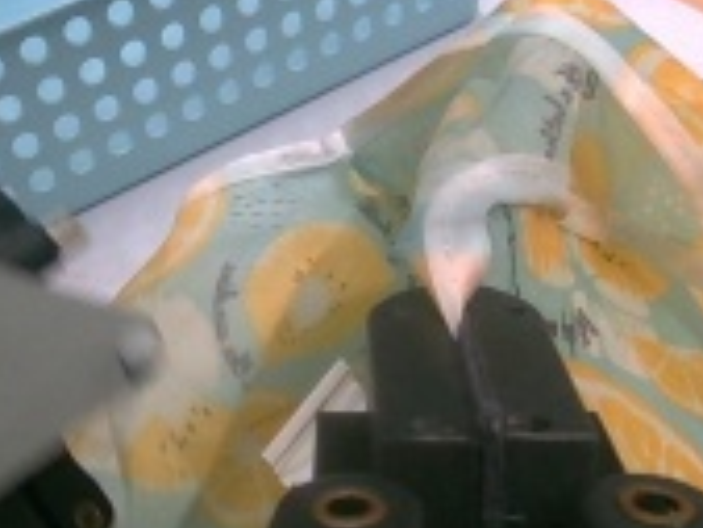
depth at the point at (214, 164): 35 cm
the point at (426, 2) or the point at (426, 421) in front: the point at (426, 421)
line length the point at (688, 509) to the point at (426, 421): 2 cm
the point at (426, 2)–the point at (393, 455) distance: 32 cm
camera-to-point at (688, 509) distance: 7 cm
